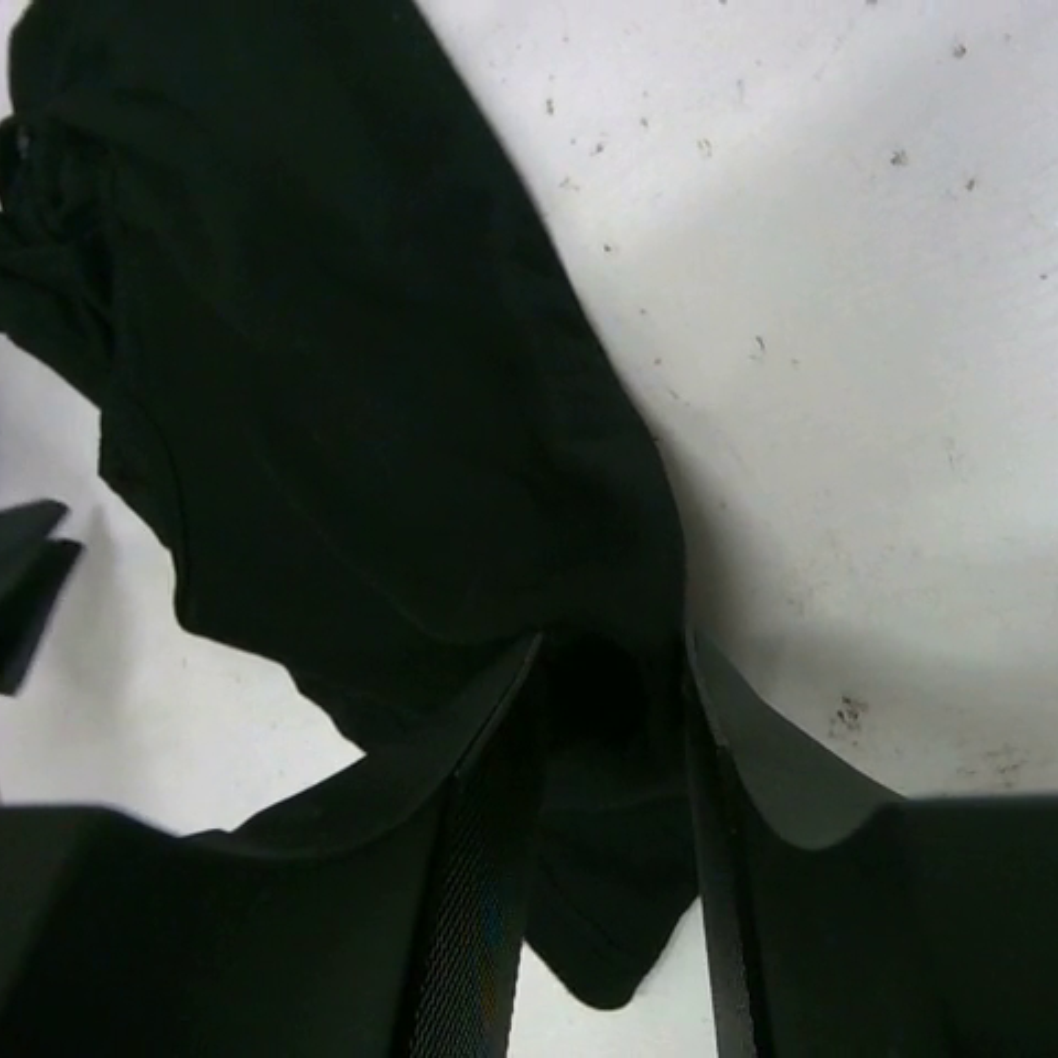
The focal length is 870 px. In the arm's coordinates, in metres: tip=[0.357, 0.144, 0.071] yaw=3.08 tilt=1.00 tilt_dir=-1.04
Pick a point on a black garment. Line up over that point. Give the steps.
Black garment: at (270, 241)
Spot straight below the gripper: (778, 606)
Offset right in the image ~ -0.162 m
Offset up in the image ~ 0.100 m
Image right, in the arm's axes = (cos(yaw), sin(yaw)) = (cos(3.08), sin(3.08)) = (-0.998, 0.062)
Image up, in the arm's axes = (-sin(yaw), cos(yaw)) = (-0.062, -0.998)
Move = offset right * image right + offset up * image up = -0.162 * (-0.998, 0.062) + 0.100 * (-0.062, -0.998) = (0.155, -0.110) m
New position = tip + move = (0.357, 0.144) + (0.155, -0.110) = (0.512, 0.034) m
Distance to move = sqrt(0.155**2 + (-0.110)**2) = 0.190 m
Lined up before moving (within 0.02 m)? 0.190 >= 0.02, so no
